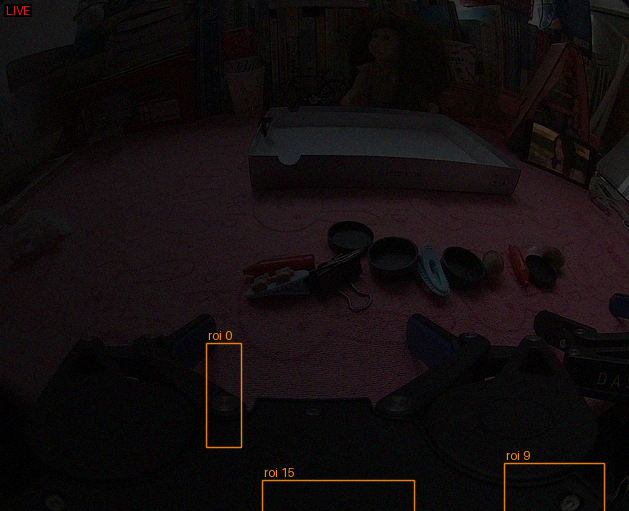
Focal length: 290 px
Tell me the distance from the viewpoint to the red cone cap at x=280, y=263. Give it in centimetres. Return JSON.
{"value_cm": 18.3}
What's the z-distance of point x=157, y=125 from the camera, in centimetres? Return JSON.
{"value_cm": 53.2}
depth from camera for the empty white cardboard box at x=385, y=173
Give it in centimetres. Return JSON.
{"value_cm": 26.9}
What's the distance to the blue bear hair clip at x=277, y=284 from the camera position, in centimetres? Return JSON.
{"value_cm": 16.7}
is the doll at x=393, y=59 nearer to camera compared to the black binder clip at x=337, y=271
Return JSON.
{"value": false}
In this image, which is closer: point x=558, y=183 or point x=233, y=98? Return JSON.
{"value": "point x=558, y=183"}
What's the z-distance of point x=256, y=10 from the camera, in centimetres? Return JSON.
{"value_cm": 44.1}
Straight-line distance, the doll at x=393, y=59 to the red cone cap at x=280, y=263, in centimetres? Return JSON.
{"value_cm": 45.5}
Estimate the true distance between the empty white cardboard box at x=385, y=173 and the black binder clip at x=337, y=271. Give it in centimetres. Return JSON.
{"value_cm": 14.0}
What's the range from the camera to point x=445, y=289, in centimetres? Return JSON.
{"value_cm": 16.7}
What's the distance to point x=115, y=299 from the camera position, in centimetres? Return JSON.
{"value_cm": 16.8}
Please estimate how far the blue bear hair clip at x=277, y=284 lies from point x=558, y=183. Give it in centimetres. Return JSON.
{"value_cm": 47.0}
